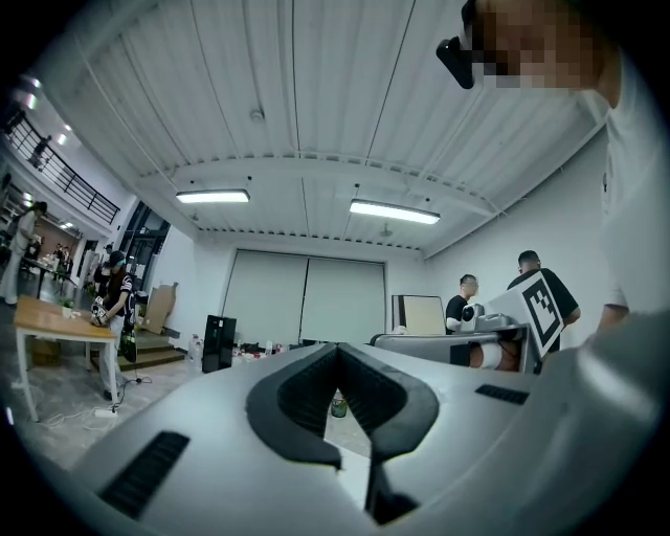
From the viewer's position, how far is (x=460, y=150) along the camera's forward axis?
1239 millimetres

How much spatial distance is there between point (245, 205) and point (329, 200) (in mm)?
1514

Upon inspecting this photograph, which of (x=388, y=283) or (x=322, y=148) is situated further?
(x=388, y=283)

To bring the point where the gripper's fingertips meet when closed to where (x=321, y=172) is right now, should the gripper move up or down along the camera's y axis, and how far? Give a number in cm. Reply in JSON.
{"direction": "up", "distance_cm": 110.0}

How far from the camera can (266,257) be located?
144.17 inches

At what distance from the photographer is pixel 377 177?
1.645 m

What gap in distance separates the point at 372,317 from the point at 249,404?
12.121 ft

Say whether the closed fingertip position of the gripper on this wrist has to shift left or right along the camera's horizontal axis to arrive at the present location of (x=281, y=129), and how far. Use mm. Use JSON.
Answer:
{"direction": "left", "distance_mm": 566}

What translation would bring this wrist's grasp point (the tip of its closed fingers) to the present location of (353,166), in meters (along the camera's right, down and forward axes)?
(0.192, -1.205, 1.537)

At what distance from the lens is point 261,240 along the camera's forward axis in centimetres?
354.1

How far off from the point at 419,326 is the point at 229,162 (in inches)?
162.19

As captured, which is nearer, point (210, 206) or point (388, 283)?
point (210, 206)

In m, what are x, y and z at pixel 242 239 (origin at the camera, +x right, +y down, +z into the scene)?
(-2.272, -0.666, 3.495)

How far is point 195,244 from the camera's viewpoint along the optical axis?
131.27 inches

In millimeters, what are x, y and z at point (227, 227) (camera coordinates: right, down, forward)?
(-2543, -916, 3248)

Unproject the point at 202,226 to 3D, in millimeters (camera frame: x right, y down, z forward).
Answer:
(-3308, -993, 3189)

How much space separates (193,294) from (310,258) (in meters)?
3.013

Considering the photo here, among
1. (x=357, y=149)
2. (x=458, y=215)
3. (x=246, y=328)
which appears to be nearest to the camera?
(x=357, y=149)

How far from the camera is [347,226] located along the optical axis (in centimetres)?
305.0

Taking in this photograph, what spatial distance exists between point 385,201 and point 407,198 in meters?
0.333

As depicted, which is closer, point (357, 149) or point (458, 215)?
point (357, 149)

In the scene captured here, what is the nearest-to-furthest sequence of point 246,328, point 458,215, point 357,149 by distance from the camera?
point 357,149, point 458,215, point 246,328

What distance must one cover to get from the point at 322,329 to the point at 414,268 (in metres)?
2.613

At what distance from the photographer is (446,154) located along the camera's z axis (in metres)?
1.342

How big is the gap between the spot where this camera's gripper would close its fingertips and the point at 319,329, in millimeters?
3506

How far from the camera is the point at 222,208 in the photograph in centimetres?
257.0

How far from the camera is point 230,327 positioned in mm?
2617
